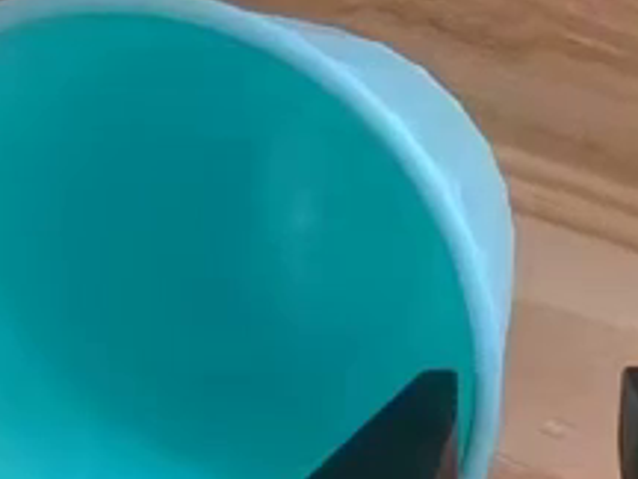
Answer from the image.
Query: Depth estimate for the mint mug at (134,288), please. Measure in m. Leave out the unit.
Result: 0.173
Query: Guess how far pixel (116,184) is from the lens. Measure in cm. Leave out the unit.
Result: 16.2
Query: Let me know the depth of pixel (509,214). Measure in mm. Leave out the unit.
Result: 198
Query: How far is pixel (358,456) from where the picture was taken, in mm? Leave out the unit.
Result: 80
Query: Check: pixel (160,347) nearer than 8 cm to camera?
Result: No
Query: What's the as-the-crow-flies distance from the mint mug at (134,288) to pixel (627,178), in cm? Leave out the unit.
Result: 9.9
